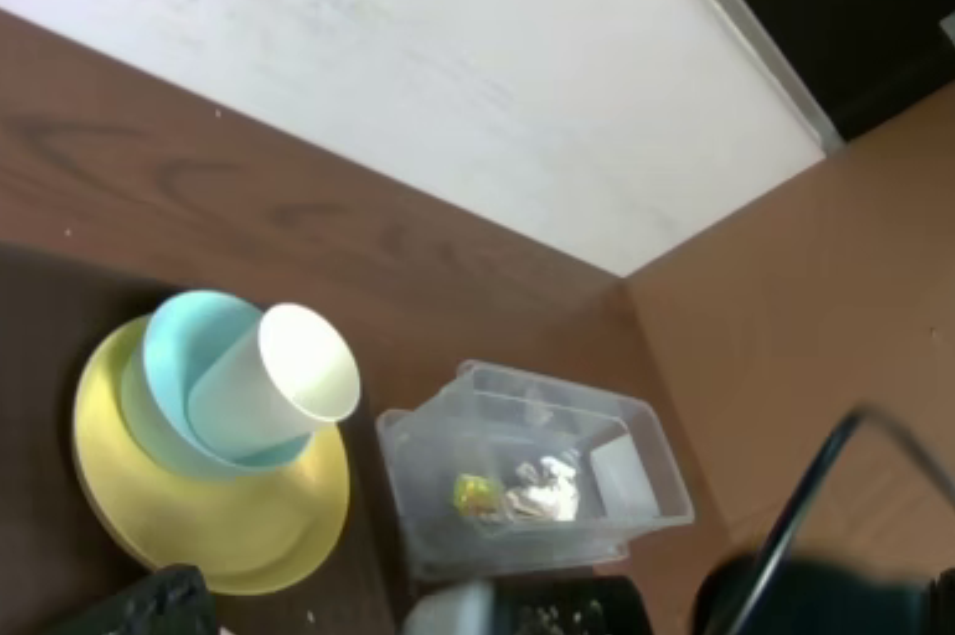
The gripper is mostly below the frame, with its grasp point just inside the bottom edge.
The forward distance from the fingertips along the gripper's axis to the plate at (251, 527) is 0.32 m.
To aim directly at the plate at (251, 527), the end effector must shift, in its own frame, down.
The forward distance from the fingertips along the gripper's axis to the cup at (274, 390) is 0.32 m.
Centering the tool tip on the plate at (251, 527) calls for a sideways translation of 0.19 m left.
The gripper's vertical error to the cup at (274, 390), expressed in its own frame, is 0.16 m down.
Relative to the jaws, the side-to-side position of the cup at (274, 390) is 0.16 m left.
